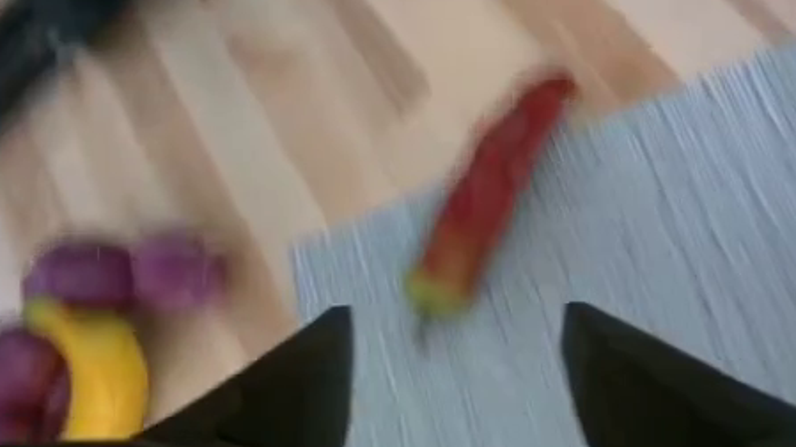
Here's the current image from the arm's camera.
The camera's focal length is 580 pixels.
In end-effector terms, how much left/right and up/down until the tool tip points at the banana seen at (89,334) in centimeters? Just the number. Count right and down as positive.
-17.1, +9.3
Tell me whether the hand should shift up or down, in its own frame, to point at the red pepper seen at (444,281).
down
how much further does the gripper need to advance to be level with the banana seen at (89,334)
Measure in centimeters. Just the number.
15.8
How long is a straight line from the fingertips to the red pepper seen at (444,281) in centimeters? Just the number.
14.2
